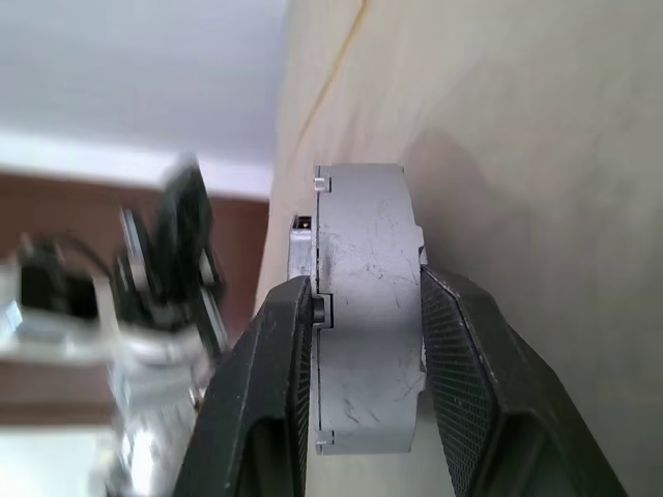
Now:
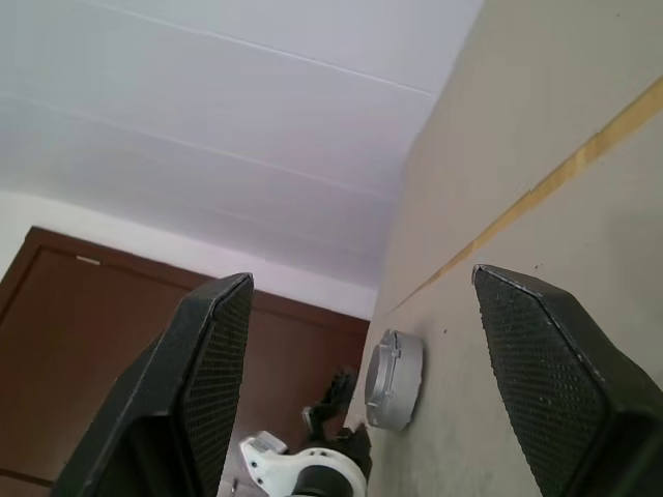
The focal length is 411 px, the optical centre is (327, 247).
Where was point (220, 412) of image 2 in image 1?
on the gripper
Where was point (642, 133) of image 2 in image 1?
out of view
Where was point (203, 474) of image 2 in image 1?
on the gripper
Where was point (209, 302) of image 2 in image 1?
on the gripper
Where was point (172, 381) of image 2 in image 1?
on the gripper
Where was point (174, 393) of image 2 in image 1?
on the gripper
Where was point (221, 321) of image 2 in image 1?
on the gripper
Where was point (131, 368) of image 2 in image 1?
on the gripper
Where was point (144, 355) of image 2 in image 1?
on the gripper
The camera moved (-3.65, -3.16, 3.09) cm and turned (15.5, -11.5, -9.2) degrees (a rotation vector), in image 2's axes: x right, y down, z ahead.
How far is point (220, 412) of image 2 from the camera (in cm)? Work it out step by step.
Match in image 1: it moves with the camera, so can't triangulate
Depth by eye ≈ 7.5 cm
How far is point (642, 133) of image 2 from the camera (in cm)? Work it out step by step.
Match in image 1: out of view, so can't triangulate
Depth by eye ≈ 14.8 cm
